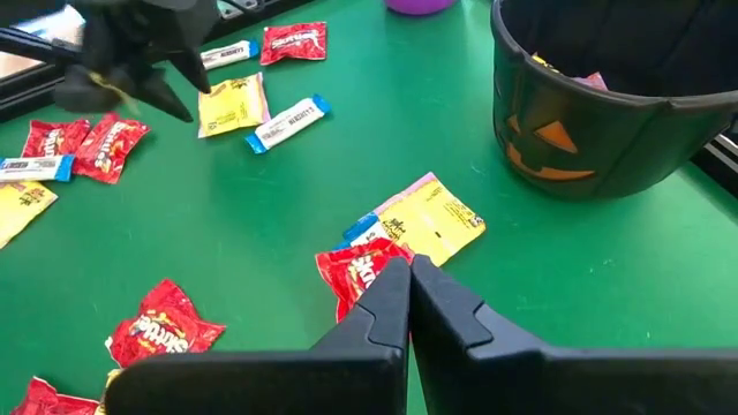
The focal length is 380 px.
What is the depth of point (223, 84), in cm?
44.2
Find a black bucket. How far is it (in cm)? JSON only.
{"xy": [595, 143], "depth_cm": 23.4}
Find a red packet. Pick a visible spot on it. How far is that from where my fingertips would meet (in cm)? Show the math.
Where the fingertips would meet: pixel (412, 271), depth ~ 10.9 cm
Red packet: pixel (295, 40), depth ~ 47.3 cm
Forward = object depth - fingertip depth = 47.3 - 10.9 = 36.4 cm
Right of the fingertips ~ -11.3 cm
Down from the fingertips ~ -23.1 cm
Distance = sqrt(forward**2 + right**2 + down**2) = sqrt(36.4**2 + (-11.3)**2 + (-23.1)**2) = 44.6 cm
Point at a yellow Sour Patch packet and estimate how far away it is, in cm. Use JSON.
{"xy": [431, 225], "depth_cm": 31.8}
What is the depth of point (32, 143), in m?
0.43
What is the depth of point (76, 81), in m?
0.28
